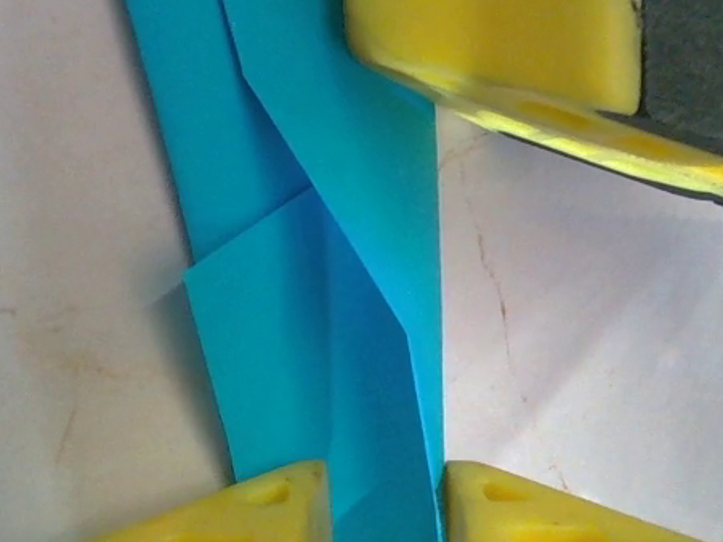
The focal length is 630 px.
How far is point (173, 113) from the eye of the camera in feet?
0.238

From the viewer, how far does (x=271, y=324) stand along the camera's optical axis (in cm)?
8.4

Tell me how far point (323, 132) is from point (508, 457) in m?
0.087

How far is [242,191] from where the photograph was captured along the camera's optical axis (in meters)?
0.079

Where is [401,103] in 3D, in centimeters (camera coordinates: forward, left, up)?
(9.2, -0.6, 2.5)

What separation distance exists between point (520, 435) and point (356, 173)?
0.079m

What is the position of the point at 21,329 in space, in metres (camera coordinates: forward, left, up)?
(0.066, 0.035, -0.006)

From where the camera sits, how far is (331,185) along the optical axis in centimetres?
8.6

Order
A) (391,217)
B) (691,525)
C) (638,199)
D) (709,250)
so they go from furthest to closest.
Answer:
(691,525)
(709,250)
(638,199)
(391,217)

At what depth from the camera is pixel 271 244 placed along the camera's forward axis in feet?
0.271

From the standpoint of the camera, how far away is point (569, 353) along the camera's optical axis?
0.149 meters

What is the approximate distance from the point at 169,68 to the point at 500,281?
7.8 cm

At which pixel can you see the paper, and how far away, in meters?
(324, 292), 0.090 meters

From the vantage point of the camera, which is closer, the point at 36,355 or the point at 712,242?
the point at 36,355

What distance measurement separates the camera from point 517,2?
63 mm

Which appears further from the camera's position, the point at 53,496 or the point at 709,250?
the point at 709,250

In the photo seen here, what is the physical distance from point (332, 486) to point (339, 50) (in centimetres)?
6.2

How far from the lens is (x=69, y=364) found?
70mm
